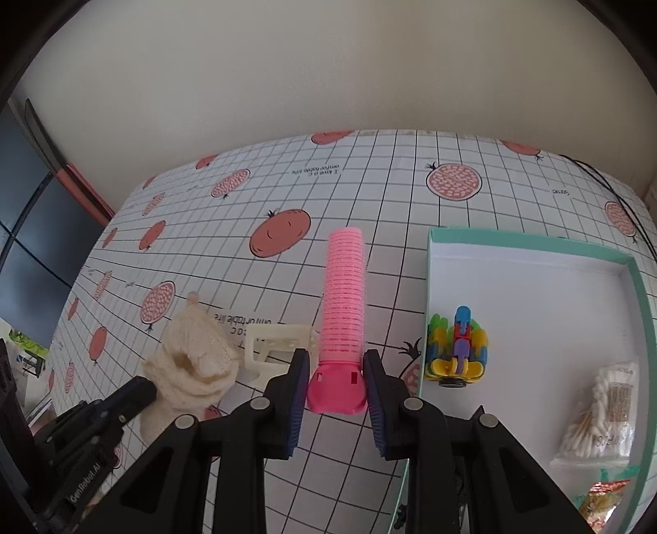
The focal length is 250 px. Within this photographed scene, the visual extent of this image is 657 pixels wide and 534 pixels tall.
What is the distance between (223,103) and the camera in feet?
1.20

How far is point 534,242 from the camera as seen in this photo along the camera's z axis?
14.8cm

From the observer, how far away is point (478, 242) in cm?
16.6

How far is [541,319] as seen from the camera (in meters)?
0.14

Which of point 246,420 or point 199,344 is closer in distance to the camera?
point 246,420

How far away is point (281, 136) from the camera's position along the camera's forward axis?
41.6 cm

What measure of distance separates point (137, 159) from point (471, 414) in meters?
0.98

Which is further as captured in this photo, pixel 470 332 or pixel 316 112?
pixel 316 112

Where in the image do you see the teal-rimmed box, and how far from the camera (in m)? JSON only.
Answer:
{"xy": [534, 242], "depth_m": 0.148}

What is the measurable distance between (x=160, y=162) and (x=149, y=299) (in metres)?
0.56

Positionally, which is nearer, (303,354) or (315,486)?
(303,354)

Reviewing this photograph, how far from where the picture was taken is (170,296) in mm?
255

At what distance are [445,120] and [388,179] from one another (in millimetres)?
188

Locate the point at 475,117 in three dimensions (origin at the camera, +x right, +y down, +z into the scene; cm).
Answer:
(21.6, -26.2, 27.2)

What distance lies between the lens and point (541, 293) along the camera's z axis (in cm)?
14.6

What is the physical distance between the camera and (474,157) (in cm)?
24.0

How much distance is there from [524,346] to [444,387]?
6.7 cm

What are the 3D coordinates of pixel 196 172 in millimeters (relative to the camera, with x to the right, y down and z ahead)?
(-279, -239, 421)
